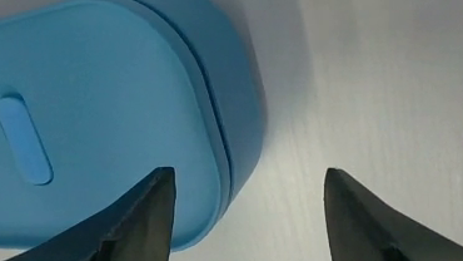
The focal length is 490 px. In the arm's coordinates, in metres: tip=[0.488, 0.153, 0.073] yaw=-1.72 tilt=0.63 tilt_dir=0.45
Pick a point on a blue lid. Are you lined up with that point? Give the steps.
Blue lid: pixel (16, 123)
Where the gripper would land if lowered vertically: (307, 111)
Offset right in the image ~ -0.111 m
Offset up in the image ~ -0.003 m
Image right, in the arm's axes = (cos(yaw), sin(yaw)) = (cos(-1.72), sin(-1.72)) = (-0.149, -0.989)
Image up, in the arm's axes = (-sin(yaw), cos(yaw)) = (0.989, -0.149)
Move = offset right * image right + offset up * image up = -0.111 * (-0.149, -0.989) + (-0.003) * (0.989, -0.149) = (0.014, 0.110) m
Target = tip + move = (0.488, 0.153) + (0.014, 0.110) = (0.502, 0.263) m
Length of the move = sqrt(0.014**2 + 0.110**2) = 0.111 m
Lined up (within 0.02 m)? 0.111 >= 0.02, so no
